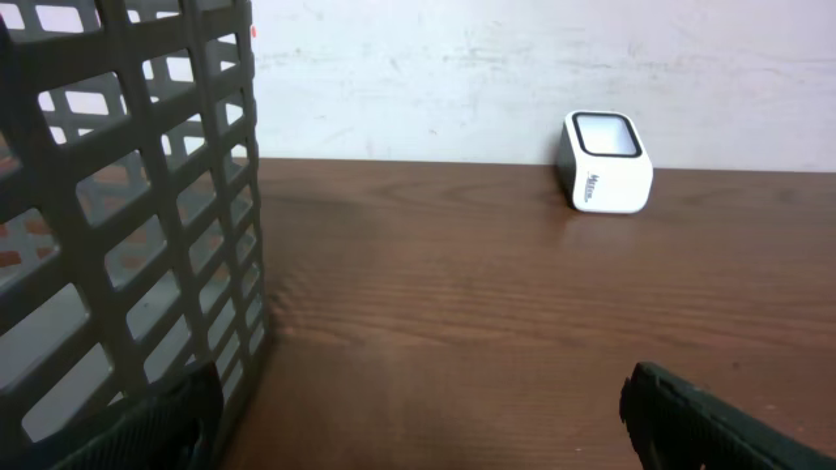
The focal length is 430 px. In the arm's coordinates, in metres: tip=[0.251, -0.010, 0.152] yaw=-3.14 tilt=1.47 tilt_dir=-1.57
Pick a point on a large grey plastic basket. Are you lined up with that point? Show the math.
Large grey plastic basket: at (132, 285)
Going straight down, the gripper lands: below the image
Error right in the image ≈ -0.093 m
Error up in the image ≈ 0.044 m
Image right, in the arm's axes = (cos(yaw), sin(yaw)) = (cos(-3.14), sin(-3.14)) = (-1.000, -0.002)
Image up, in the arm's axes = (-sin(yaw), cos(yaw)) = (0.002, -1.000)
Move = error right × image right + error up × image up = -0.093 × (-1.000, -0.002) + 0.044 × (0.002, -1.000) = (0.093, -0.044) m
Target = tip + move = (0.251, -0.010) + (0.093, -0.044) = (0.344, -0.054) m
Length of the move = √(0.093² + (-0.044)²) = 0.103 m
Lined up (within 0.02 m)? 0.103 ≥ 0.02, so no
